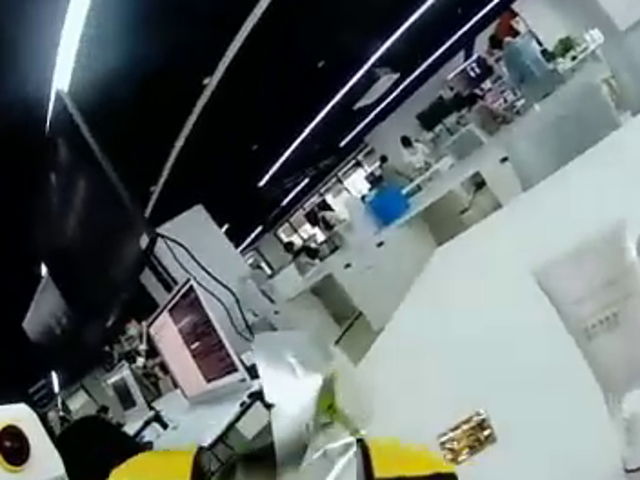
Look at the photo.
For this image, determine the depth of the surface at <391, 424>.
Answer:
Maybe 19.4 inches.
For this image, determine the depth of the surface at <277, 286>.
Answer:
Maybe 155.7 inches.
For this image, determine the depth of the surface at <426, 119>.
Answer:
Maybe 204.0 inches.
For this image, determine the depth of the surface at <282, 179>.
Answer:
Maybe 220.9 inches.
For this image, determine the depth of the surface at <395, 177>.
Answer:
Maybe 219.4 inches.
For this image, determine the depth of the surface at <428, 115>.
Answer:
Maybe 202.9 inches.
